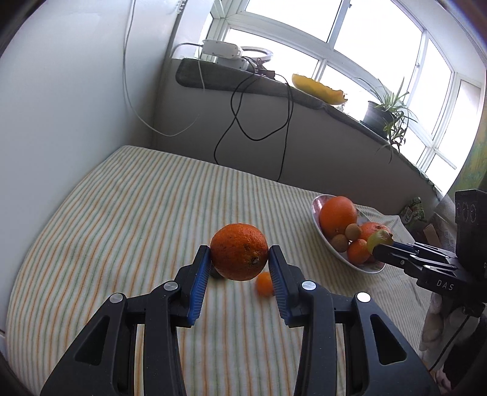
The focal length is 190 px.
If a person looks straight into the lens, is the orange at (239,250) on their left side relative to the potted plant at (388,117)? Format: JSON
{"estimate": "no"}
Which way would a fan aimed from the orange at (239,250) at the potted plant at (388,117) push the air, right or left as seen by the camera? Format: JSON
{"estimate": "right"}
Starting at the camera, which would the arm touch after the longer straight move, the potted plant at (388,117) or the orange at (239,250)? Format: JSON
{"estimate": "the potted plant"}
